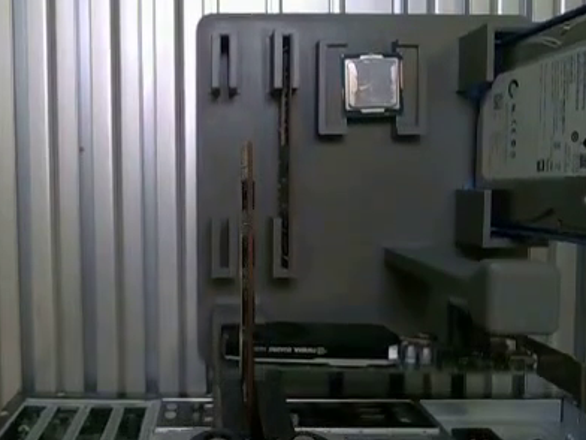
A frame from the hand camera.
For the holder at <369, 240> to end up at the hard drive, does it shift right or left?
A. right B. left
A. right

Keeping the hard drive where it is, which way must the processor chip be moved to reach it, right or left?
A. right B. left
A. right

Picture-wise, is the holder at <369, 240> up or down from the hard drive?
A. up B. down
B. down

